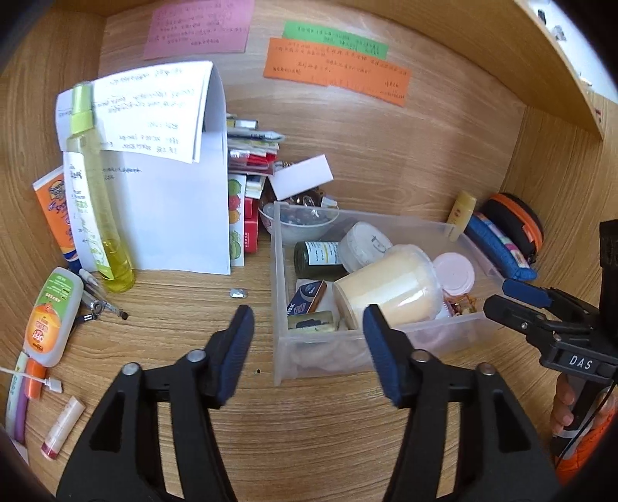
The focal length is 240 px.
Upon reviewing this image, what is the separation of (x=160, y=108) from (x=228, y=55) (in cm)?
18.6

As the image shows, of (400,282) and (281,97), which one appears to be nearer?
(400,282)

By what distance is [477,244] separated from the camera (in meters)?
0.374

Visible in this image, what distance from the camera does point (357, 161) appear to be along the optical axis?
0.344 m

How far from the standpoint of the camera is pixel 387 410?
15.8cm

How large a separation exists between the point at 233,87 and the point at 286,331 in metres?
0.300

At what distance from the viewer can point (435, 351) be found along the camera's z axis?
0.640 ft

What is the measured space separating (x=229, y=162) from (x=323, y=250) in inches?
5.09

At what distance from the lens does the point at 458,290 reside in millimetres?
231

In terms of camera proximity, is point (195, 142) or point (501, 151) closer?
point (195, 142)

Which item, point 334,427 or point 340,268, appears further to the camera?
point 340,268

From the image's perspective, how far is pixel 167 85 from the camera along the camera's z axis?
0.106 meters

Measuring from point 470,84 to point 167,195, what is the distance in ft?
1.605

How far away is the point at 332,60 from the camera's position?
243mm

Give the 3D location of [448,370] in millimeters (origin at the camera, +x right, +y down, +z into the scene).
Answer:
(49, 42, 65)

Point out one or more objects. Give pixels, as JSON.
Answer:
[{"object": "white squeeze bottle", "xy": [52, 317]}]

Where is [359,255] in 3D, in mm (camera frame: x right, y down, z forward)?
(47, 5, 221)

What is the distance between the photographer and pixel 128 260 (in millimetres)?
222
